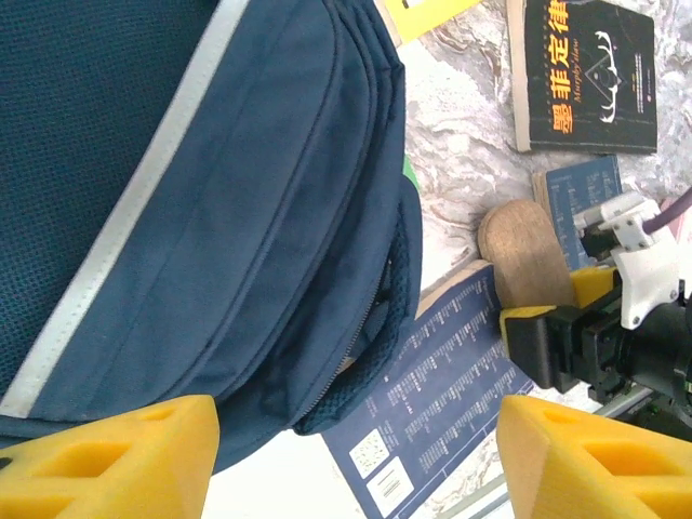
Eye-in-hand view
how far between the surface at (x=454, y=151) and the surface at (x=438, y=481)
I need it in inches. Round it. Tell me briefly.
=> Around 10 inches.
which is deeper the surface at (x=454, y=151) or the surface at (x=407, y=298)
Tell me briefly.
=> the surface at (x=454, y=151)
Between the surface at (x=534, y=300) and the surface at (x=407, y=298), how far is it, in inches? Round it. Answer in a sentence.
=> That's roughly 6 inches.
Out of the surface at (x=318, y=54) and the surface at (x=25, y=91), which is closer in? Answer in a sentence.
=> It looks like the surface at (x=25, y=91) is nearer.
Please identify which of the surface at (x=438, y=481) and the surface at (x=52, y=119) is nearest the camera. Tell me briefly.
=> The surface at (x=52, y=119), it seems.
